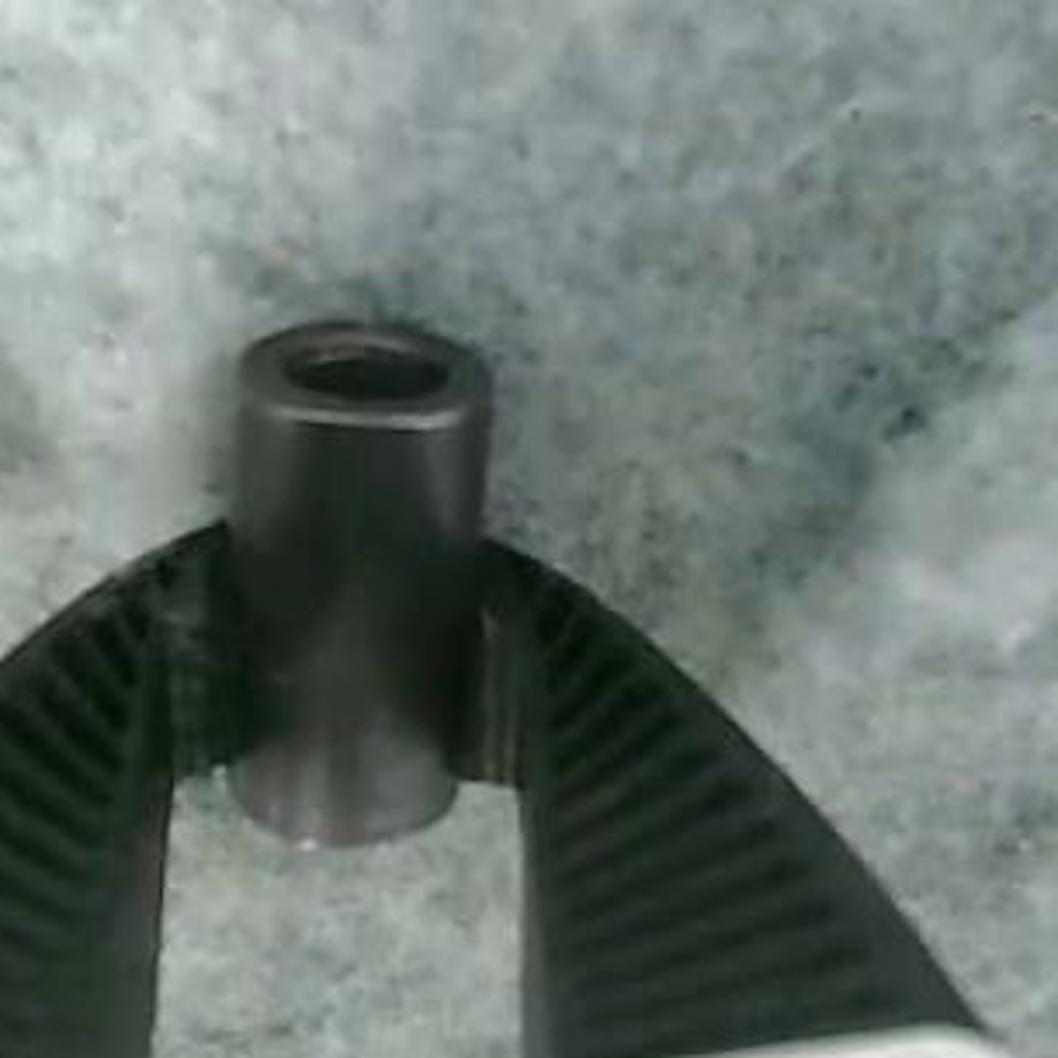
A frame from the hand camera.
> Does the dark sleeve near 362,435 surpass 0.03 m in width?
no
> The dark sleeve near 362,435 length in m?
0.038 m
